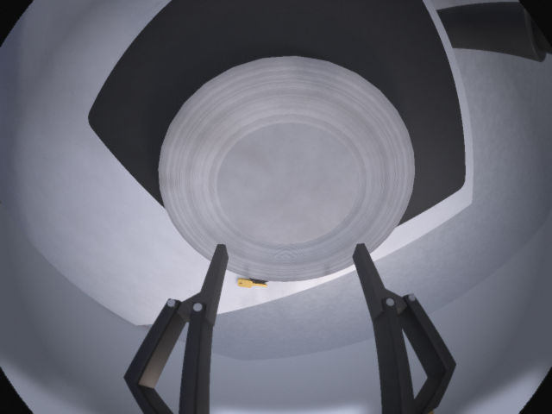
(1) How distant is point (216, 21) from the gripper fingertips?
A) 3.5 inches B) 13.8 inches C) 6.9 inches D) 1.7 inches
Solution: C) 6.9 inches
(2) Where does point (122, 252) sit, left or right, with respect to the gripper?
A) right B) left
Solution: B) left
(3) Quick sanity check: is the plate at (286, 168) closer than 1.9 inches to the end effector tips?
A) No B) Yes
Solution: A) No
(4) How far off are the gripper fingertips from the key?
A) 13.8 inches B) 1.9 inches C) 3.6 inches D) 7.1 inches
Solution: D) 7.1 inches
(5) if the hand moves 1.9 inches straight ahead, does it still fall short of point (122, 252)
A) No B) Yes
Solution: B) Yes
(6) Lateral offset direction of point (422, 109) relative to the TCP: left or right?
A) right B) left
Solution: A) right
